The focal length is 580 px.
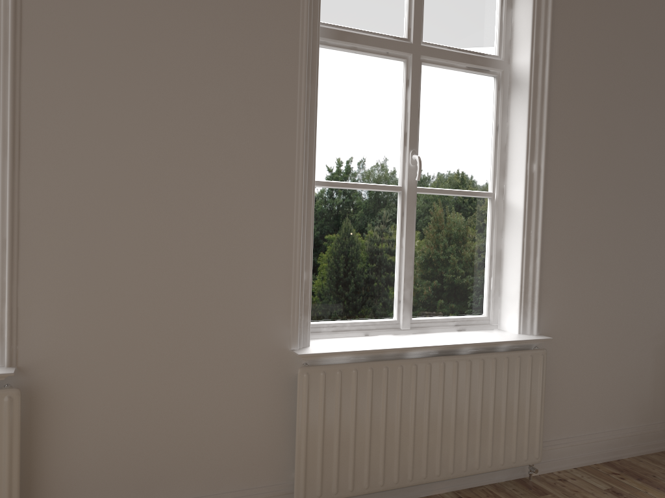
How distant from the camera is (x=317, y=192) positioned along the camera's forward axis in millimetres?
2451

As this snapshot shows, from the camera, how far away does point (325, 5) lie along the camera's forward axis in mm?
2423

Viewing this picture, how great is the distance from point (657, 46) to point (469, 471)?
2.32m

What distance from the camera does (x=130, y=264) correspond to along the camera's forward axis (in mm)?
1956

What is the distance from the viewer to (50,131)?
72.4 inches

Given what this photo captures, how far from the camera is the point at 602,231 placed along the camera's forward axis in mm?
2857

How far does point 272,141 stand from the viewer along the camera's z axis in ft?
7.02

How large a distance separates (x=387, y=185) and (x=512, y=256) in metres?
0.72

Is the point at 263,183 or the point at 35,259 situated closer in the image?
the point at 35,259

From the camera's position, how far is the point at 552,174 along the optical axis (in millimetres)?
2707

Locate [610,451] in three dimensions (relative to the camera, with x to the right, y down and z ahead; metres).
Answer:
(1.42, 1.03, 2.93)

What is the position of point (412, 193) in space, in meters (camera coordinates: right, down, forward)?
(0.36, -0.25, 2.60)

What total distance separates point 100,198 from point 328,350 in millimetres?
983

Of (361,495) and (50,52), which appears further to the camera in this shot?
(361,495)

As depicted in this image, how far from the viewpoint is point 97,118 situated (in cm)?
189

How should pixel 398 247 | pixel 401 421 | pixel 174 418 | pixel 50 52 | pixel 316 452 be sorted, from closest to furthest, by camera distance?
pixel 50 52 → pixel 174 418 → pixel 316 452 → pixel 401 421 → pixel 398 247

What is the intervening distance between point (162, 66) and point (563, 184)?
1.87 m

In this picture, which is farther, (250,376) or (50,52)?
(250,376)

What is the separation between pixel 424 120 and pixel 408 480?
1.57m

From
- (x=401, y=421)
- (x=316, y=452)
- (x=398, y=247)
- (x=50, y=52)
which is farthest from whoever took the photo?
(x=398, y=247)

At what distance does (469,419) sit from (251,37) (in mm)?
1787

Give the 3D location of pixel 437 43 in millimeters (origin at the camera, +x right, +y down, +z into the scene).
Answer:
(484, -951, 2657)

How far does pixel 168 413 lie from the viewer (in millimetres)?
2032
